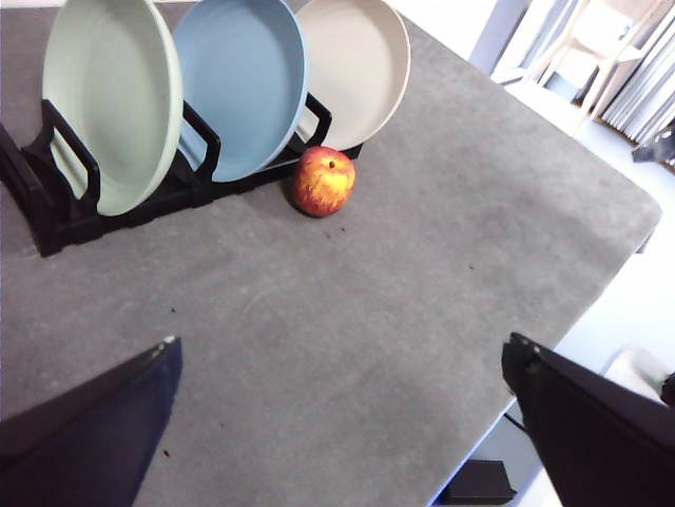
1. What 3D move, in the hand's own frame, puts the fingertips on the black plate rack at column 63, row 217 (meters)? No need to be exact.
Measured from the fingertips in the gripper's frame, the black plate rack at column 63, row 217 lies 0.25 meters to the left, 0.05 meters down and 0.30 meters forward.
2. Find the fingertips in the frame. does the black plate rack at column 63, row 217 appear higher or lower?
In the frame, the black plate rack at column 63, row 217 appears higher than the fingertips.
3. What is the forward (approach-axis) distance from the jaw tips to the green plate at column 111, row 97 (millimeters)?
It's 366 millimeters.
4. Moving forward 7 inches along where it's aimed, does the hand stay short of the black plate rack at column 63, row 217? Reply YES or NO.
YES.
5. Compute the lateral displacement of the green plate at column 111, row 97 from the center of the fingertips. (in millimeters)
219 millimeters to the left or so.
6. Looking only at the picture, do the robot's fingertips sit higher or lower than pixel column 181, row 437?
In the picture, the robot's fingertips appear higher than pixel column 181, row 437.
